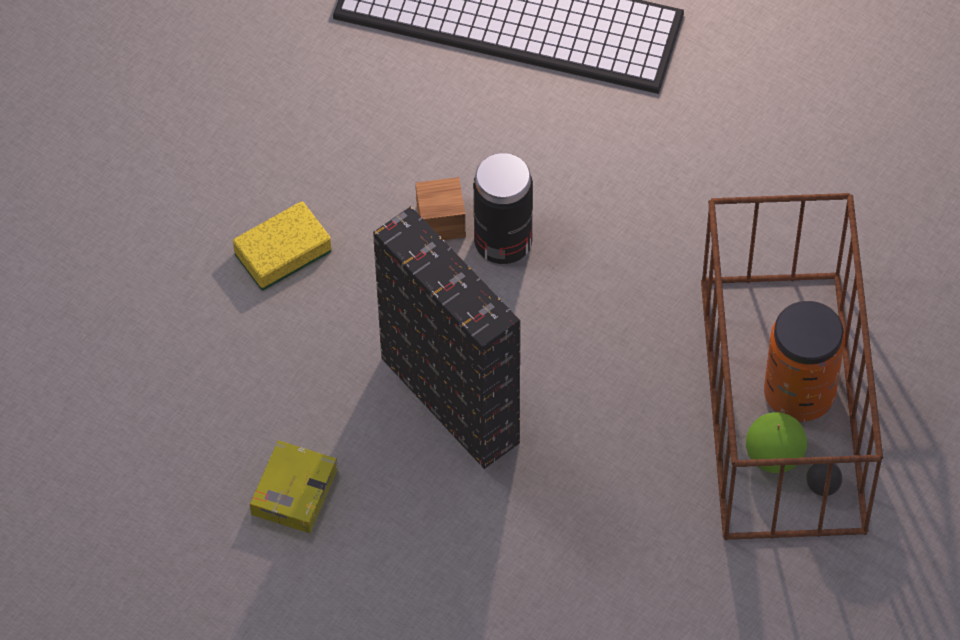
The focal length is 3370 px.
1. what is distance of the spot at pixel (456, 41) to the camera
4.32 m
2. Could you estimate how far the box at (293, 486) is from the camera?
3.97 m
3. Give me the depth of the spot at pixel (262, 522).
3.98 m
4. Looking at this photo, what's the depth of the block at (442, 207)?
4.14 m
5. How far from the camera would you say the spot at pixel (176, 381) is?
4.08 m
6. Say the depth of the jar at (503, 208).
4.05 m
